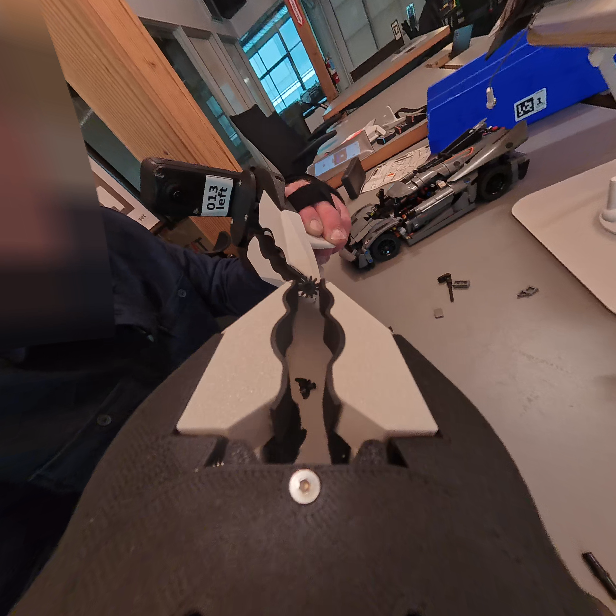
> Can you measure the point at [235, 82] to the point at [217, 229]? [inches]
200.0
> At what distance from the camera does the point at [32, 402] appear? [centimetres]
22.4
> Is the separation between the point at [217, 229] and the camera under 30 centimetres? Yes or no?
no
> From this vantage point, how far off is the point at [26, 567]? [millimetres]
198
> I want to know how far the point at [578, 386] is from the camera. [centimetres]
18.1
